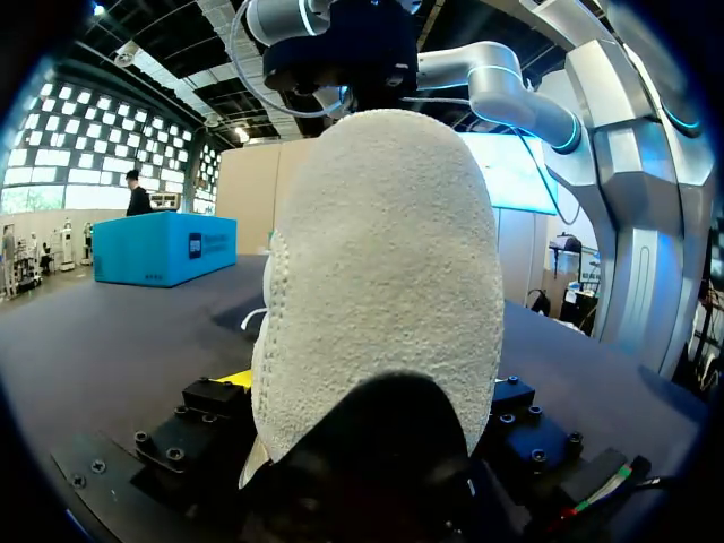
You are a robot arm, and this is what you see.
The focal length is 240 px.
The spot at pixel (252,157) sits eighty-seven inches from the camera.
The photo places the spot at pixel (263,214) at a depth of ninety-three inches.
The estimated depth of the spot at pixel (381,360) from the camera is two inches.
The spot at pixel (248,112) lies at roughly one hundred eighty-three inches from the camera.
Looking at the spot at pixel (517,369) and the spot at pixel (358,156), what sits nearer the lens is the spot at pixel (358,156).
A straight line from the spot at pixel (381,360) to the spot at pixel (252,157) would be one hundred eleven inches long.
